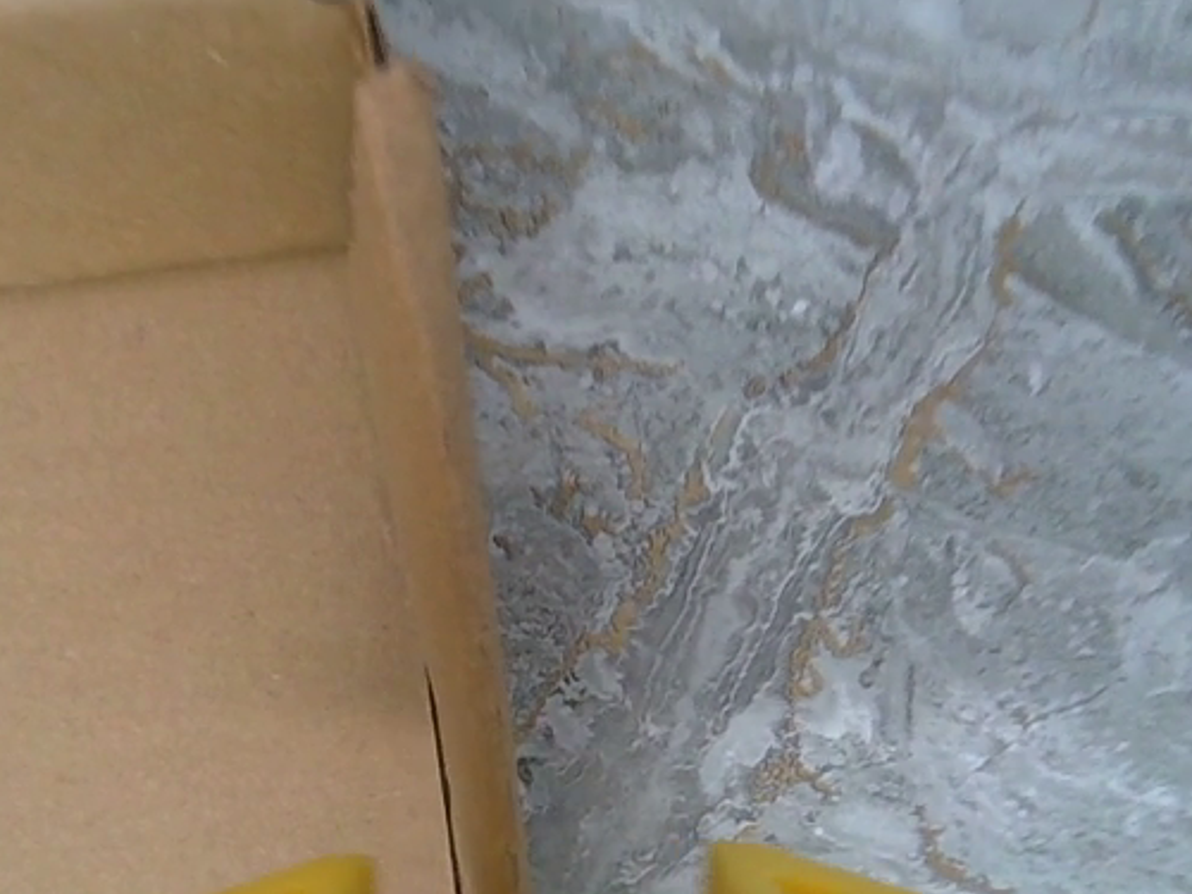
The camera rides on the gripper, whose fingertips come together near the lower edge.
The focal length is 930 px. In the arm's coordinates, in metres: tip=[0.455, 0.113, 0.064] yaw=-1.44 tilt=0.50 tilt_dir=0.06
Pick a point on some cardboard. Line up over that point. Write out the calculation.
Cardboard: at (132, 604)
Going straight down, the gripper lands at: (528, 795)
Error right in the image ≈ -0.058 m
Error up in the image ≈ 0.030 m
Image right, in the arm's axes = (cos(yaw), sin(yaw)) = (cos(-1.44), sin(-1.44)) = (0.130, -0.991)
Image up, in the arm's axes = (-sin(yaw), cos(yaw)) = (0.991, 0.130)
Move = error right * image right + error up * image up = -0.058 * (0.130, -0.991) + 0.030 * (0.991, 0.130) = (0.022, 0.061) m
Goal = tip + move = (0.455, 0.113) + (0.022, 0.061) = (0.477, 0.174) m
Distance to move = sqrt(0.022^2 + 0.061^2) = 0.065 m
Lined up before moving (within 0.02 m)? 0.065 >= 0.02, so no
